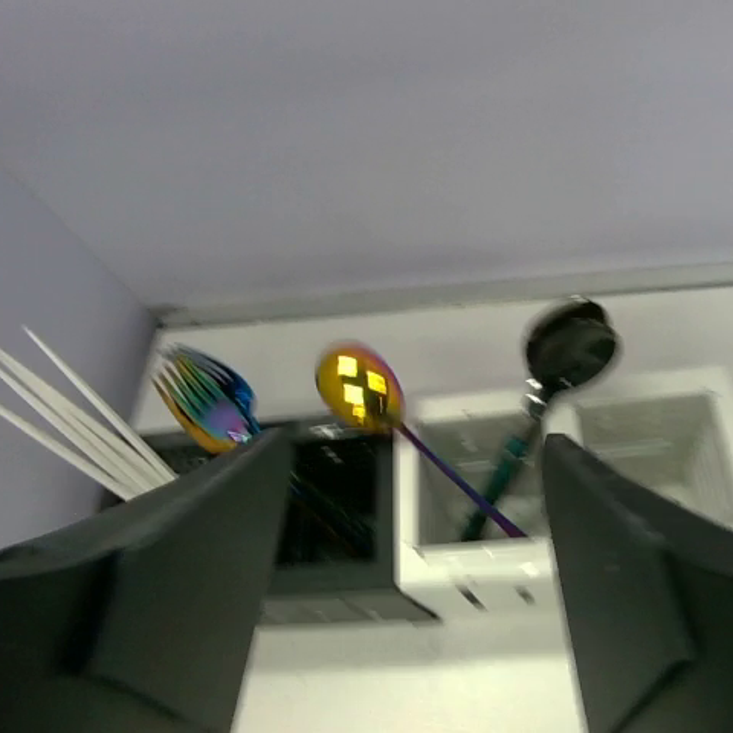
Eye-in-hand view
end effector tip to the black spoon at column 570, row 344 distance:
164 mm.
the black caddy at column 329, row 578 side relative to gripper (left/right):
Left.
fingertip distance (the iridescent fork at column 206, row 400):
222 mm.
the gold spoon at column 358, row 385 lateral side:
Left.
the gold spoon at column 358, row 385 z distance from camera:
298 mm.
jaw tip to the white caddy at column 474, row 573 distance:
173 mm.
